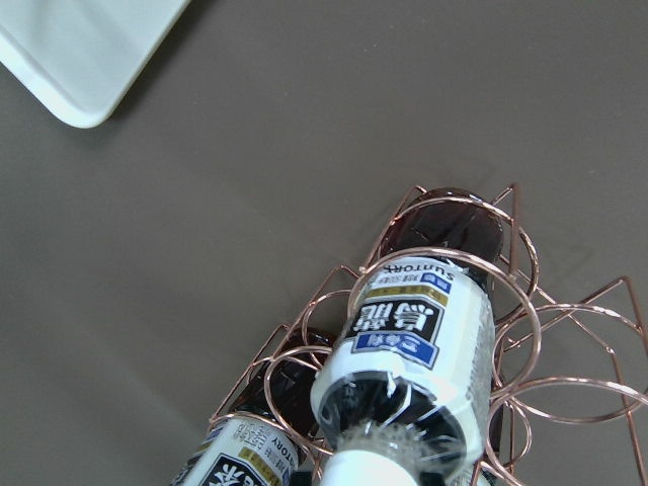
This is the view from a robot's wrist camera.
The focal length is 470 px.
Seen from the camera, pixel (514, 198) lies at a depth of 30 cm.
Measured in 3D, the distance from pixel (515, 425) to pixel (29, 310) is 49 cm.
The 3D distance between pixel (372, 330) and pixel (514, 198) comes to 17 cm.
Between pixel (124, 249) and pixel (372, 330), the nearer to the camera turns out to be pixel (372, 330).
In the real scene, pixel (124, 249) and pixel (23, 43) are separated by 18 cm, point to point.
